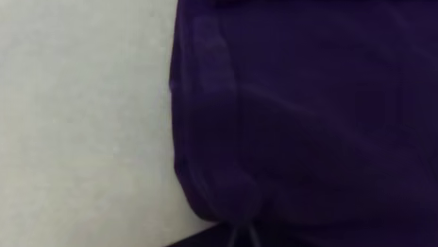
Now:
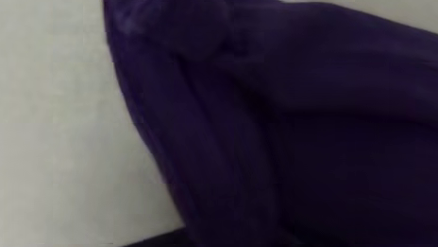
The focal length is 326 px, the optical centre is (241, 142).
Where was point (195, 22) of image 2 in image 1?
out of view
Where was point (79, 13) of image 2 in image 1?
out of view
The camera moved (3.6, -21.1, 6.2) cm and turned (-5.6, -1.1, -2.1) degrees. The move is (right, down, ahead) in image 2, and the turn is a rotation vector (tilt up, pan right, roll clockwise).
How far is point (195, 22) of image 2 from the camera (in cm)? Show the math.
Same point in image 1: out of view, so can't triangulate
Depth by eye ≈ 9.8 cm
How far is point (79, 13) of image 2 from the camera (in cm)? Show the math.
Same point in image 1: out of view, so can't triangulate
Depth by eye ≈ 10.1 cm
